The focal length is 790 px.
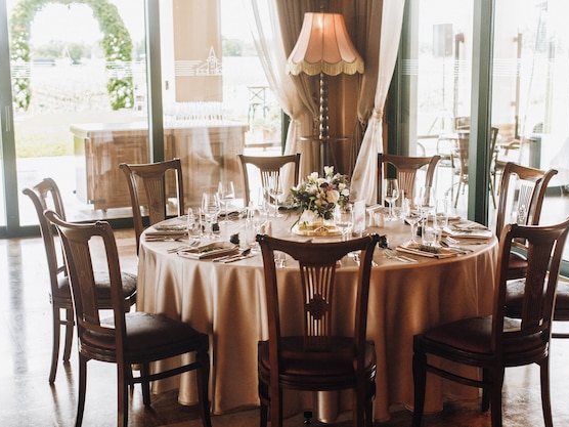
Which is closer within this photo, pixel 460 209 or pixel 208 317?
pixel 208 317

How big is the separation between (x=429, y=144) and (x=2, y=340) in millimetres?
3960

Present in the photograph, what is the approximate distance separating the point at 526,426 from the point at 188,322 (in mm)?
1543

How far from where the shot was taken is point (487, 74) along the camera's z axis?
6.17m

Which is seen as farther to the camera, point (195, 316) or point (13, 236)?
point (13, 236)

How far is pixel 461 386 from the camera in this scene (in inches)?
143

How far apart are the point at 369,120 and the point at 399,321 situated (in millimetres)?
4171

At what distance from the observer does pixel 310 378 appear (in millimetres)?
2977

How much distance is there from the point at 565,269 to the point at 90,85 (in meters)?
4.50

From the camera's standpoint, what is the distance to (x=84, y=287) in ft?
10.8

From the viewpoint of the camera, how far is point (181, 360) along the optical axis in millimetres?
3652

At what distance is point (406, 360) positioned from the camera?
11.2ft

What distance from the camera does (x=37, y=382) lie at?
400 cm

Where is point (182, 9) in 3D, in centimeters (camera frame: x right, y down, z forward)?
(-95, -190, 741)

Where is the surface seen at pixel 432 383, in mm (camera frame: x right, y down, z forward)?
(655, 752, 3508)

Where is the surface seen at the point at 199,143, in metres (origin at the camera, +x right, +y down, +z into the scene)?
(-0.83, -0.68, 7.78)

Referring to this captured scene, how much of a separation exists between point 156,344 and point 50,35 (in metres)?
4.77

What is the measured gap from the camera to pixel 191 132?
7738 millimetres

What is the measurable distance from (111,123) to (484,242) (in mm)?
4732

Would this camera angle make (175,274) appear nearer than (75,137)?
Yes

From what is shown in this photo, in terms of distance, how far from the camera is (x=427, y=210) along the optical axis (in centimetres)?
386

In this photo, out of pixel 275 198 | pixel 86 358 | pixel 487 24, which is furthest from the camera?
pixel 487 24

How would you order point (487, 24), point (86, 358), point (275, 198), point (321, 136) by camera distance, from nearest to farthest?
point (86, 358)
point (275, 198)
point (487, 24)
point (321, 136)
